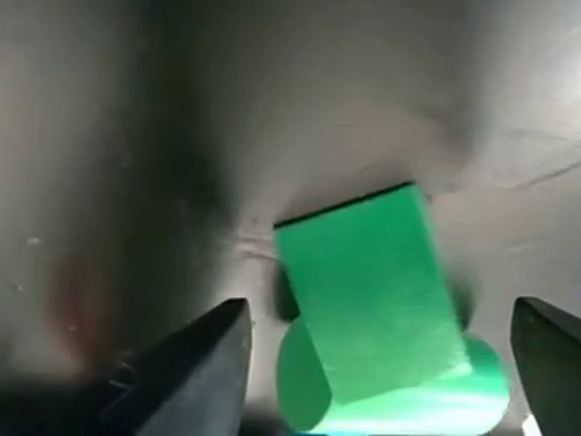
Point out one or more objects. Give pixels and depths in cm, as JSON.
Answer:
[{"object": "green block", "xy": [380, 329], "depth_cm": 10.5}]

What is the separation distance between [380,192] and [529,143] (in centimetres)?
3.3

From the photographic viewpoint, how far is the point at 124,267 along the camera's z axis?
127 mm

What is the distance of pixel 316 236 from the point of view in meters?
0.110

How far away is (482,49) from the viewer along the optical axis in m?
0.087

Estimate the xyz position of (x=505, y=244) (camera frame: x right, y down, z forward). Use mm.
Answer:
(59, 7, 138)

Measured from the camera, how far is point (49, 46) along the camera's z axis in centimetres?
8.1

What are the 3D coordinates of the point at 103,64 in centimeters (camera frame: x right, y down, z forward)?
(-2.8, -2.3, 8.4)

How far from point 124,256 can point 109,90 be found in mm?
47

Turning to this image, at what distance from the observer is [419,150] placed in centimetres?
10.6

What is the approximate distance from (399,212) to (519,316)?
3.1cm

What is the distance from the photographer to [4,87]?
0.086m

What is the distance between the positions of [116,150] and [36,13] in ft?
0.088

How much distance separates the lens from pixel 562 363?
0.267 ft

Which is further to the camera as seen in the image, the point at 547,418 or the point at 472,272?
the point at 472,272

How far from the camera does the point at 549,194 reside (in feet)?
0.397

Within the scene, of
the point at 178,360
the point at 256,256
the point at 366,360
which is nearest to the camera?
the point at 178,360

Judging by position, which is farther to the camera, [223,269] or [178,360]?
[223,269]
